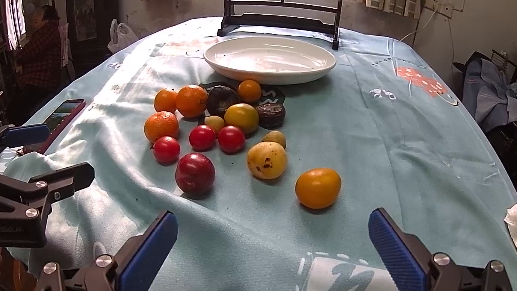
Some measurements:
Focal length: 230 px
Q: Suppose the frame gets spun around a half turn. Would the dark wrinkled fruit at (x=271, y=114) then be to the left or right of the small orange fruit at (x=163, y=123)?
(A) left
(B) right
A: A
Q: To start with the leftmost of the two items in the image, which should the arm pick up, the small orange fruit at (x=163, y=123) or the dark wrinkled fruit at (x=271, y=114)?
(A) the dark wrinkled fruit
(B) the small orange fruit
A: B
